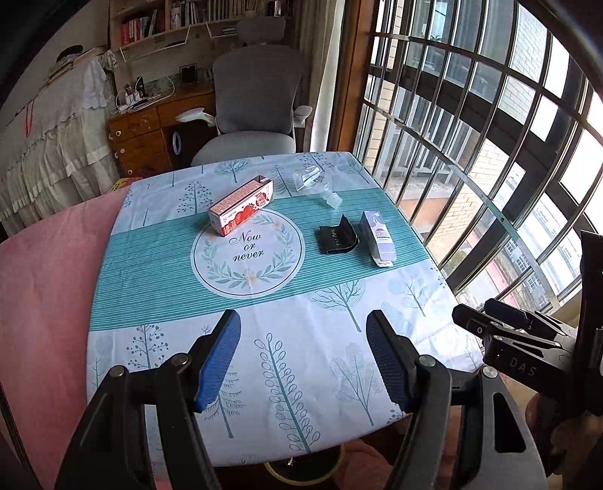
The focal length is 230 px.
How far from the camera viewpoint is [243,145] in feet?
3.31

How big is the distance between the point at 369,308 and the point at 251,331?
0.18m

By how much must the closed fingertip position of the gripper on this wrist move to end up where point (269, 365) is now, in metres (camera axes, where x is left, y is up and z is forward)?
(0.040, -0.110, 0.147)

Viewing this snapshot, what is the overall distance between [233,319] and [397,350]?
0.08m

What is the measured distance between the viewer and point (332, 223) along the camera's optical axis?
1.461 feet

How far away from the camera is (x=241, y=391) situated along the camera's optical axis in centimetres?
25.2

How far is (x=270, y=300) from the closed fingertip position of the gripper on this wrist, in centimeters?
21.4

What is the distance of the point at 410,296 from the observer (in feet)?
1.16

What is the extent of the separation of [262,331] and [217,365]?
23.1cm

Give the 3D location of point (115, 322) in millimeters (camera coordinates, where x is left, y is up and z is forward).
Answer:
(306, -112, 280)

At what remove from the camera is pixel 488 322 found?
129mm

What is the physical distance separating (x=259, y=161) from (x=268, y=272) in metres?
0.35

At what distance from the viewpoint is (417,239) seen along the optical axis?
0.44m

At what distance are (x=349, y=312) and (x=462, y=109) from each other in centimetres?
69.1

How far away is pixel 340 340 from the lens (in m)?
0.30

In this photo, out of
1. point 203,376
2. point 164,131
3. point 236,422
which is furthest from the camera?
point 164,131

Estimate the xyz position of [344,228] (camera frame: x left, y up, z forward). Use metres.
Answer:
(-0.079, 0.047, 0.412)

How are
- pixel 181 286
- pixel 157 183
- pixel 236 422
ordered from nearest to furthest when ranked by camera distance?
pixel 236 422
pixel 181 286
pixel 157 183

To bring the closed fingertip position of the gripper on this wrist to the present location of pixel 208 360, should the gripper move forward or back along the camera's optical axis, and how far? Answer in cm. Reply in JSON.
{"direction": "back", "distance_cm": 5.3}

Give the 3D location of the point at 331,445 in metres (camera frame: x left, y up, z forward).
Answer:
(-0.039, -0.238, 0.215)

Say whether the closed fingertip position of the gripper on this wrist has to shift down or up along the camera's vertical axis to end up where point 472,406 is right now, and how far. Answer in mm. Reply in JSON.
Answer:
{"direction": "down", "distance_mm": 24}

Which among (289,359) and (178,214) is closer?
(289,359)

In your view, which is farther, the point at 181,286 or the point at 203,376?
the point at 181,286

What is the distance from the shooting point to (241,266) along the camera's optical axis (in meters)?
0.37

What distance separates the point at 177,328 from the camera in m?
0.29

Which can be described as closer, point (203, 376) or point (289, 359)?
point (203, 376)

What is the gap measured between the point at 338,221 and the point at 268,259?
0.16 meters
